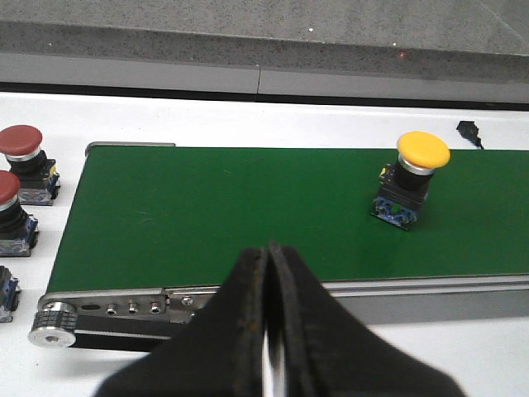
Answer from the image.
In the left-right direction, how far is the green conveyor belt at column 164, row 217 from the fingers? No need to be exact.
Left by 8 cm
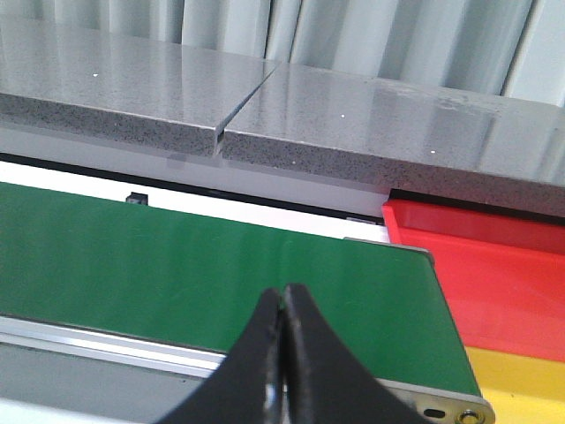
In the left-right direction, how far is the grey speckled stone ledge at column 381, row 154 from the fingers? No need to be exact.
Right by 12 cm
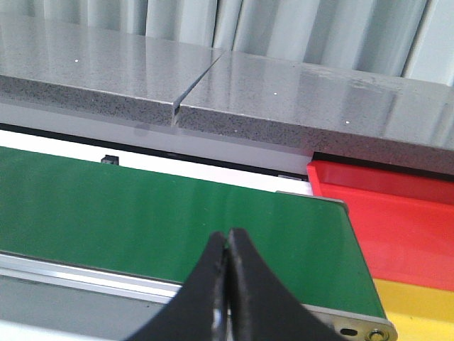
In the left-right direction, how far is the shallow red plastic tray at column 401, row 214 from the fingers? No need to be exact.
Right by 25 cm
